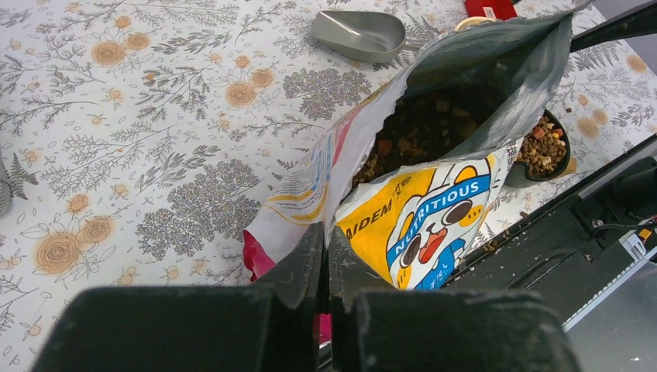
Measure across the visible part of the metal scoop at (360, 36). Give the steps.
True size ~ 14.2 cm
Edges: (310, 34), (405, 38)
Size in pixels = sqrt((405 - 310)**2 + (38 - 34)**2) = 95 px
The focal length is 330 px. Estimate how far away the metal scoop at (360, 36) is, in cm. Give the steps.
Depth = focal length * true size / size in pixels = 330 * 14.2 / 95 = 49.3 cm
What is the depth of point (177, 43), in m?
0.468
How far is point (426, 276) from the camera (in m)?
0.260
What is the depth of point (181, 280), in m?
0.368
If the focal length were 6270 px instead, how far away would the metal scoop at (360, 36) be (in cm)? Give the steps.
Depth = focal length * true size / size in pixels = 6270 * 14.2 / 95 = 937.2 cm
